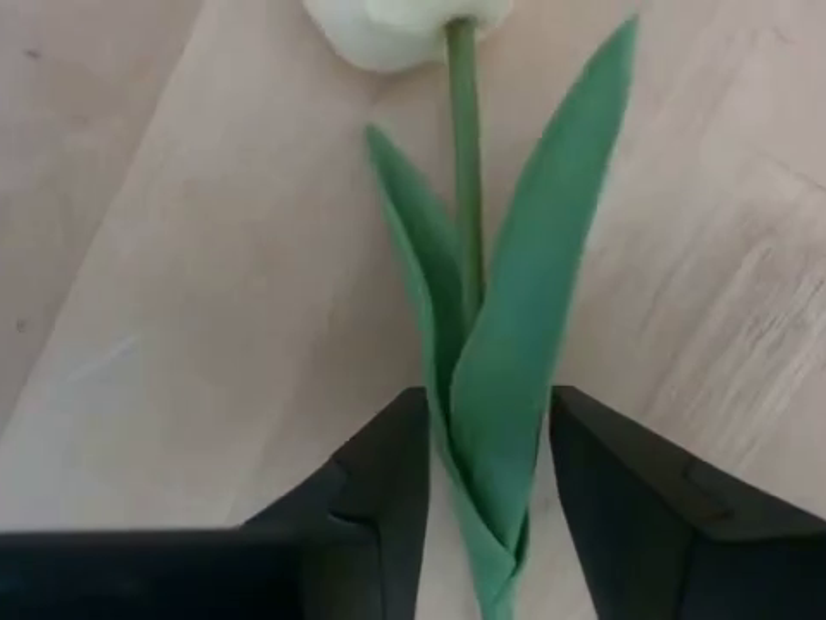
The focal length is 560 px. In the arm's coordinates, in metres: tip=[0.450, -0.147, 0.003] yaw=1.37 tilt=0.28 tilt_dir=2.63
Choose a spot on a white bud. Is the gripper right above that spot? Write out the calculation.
White bud: at (384, 33)
Going straight down, the gripper lands at: (489, 409)
Gap right in the image: about -0.019 m
Gap up in the image: about 0.063 m
Image right, in the arm's axes = (cos(yaw), sin(yaw)) = (cos(1.37), sin(1.37)) = (0.199, 0.980)
Image up, in the arm's axes = (-sin(yaw), cos(yaw)) = (-0.980, 0.199)
Move = gap right * image right + gap up * image up = -0.019 * (0.199, 0.980) + 0.063 * (-0.980, 0.199) = (-0.066, -0.006) m
Target = tip + move = (0.450, -0.147) + (-0.066, -0.006) = (0.384, -0.153) m
Distance to move = sqrt((-0.066)^2 + (-0.006)^2) = 0.066 m
Lined up (within 0.02 m)? 0.066 >= 0.02, so no
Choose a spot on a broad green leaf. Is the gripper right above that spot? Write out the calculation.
Broad green leaf: at (503, 379)
Going straight down, the gripper lands at: (489, 409)
Gap right in the image: about -0.001 m
Gap up in the image: about 0.009 m
Image right, in the arm's axes = (cos(yaw), sin(yaw)) = (cos(1.37), sin(1.37)) = (0.199, 0.980)
Image up, in the arm's axes = (-sin(yaw), cos(yaw)) = (-0.980, 0.199)
Move = gap right * image right + gap up * image up = -0.001 * (0.199, 0.980) + 0.009 * (-0.980, 0.199) = (-0.009, 0.001) m
Target = tip + move = (0.450, -0.147) + (-0.009, 0.001) = (0.441, -0.146) m
Distance to move = sqrt((-0.009)^2 + 0.001^2) = 0.009 m
Lined up (within 0.02 m)? 0.009 < 0.02, so yes
